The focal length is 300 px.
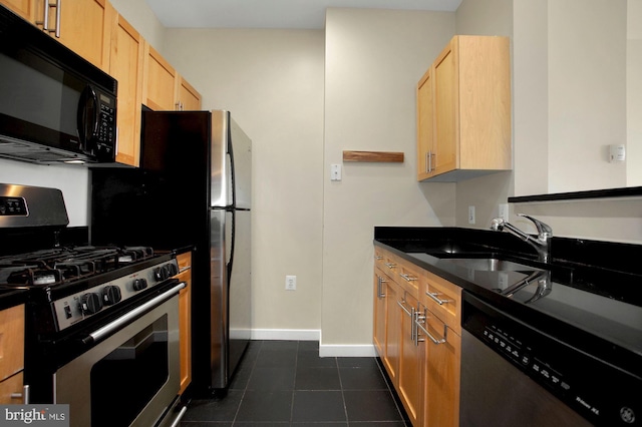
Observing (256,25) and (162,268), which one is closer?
(162,268)

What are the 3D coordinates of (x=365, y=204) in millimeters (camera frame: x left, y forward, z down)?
(-352, 2395, -67)

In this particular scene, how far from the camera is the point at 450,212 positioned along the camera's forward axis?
95.0 inches

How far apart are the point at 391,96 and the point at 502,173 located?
106 cm

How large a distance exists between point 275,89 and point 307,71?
13.0 inches

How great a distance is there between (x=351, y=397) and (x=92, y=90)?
6.88ft

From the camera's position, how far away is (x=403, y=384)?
1604 millimetres

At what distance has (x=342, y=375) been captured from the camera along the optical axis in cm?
209

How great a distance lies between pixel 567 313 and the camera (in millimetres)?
632

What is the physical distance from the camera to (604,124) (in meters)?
1.60

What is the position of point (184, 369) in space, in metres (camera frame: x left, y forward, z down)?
(0.77, 1.71, 0.88)

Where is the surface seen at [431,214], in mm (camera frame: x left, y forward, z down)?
(-881, 2414, 4)

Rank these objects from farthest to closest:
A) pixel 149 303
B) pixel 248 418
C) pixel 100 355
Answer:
pixel 248 418, pixel 149 303, pixel 100 355

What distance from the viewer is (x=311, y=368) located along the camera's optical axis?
2.18m

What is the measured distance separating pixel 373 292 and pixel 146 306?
63.5 inches

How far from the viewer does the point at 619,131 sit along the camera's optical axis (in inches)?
63.0

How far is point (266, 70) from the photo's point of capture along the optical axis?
107 inches

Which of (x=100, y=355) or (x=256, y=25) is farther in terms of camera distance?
(x=256, y=25)

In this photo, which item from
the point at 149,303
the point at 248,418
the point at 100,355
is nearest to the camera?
the point at 100,355

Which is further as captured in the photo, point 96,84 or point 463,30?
point 463,30

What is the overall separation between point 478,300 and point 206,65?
9.22 feet

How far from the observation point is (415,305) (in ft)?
4.77

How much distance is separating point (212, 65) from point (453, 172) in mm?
2235
